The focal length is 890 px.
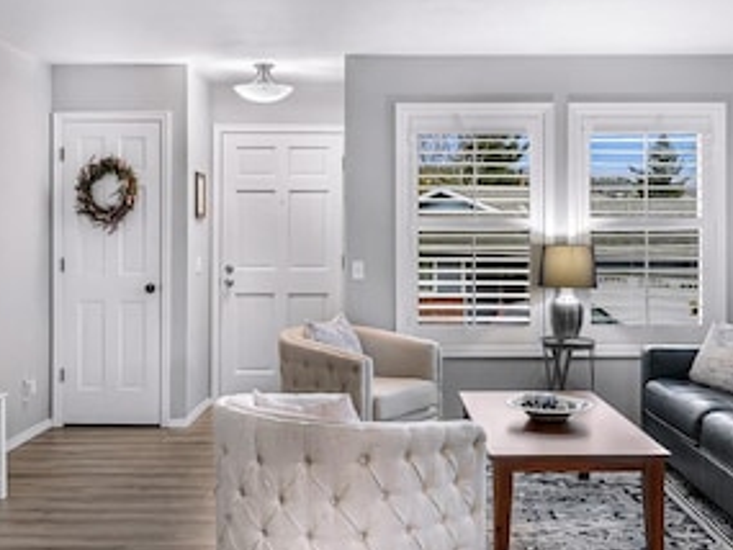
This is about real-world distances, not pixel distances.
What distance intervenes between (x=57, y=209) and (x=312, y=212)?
5.99 feet

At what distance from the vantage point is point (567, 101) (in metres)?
5.60

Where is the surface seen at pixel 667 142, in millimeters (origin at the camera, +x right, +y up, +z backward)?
(1945, 855, -5591)

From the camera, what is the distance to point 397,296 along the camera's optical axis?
5689 mm

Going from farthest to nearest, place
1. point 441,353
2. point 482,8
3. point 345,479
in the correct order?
point 441,353
point 482,8
point 345,479

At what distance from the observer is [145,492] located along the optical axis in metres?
4.68

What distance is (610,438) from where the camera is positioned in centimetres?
370

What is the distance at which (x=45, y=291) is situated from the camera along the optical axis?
6.04 metres

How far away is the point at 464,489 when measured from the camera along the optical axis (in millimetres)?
2991

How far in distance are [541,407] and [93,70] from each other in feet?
12.7

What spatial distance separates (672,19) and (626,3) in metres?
0.47

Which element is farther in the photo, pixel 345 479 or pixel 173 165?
pixel 173 165

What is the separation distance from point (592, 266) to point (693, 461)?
56.6 inches

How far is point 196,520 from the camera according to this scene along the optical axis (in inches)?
166

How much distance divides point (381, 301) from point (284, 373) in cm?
95

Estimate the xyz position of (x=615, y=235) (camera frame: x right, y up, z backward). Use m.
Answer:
(1.61, 0.26, -5.61)

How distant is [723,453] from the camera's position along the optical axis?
3824 millimetres

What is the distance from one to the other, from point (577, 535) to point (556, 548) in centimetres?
19

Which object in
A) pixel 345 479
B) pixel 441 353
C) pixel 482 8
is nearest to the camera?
pixel 345 479

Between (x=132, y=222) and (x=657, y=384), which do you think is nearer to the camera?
(x=657, y=384)

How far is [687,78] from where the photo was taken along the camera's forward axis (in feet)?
18.2

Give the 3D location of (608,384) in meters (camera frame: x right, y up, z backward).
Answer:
(1.56, -0.70, -5.64)

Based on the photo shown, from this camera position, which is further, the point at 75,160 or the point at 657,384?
the point at 75,160
